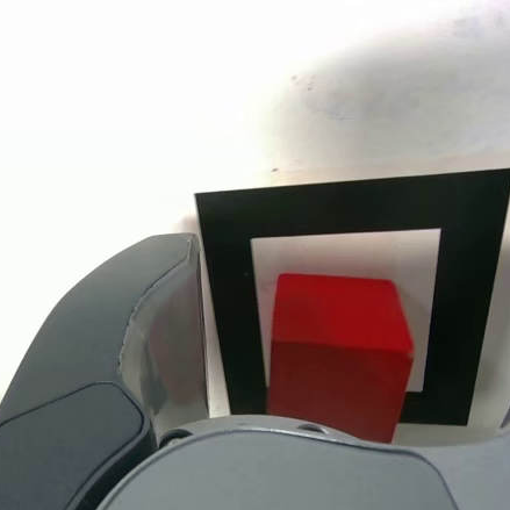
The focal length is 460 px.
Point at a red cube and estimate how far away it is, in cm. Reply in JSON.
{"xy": [342, 345], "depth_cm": 12.9}
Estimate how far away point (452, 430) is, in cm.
18.5
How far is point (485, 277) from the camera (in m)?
0.150
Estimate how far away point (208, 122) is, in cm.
14.4
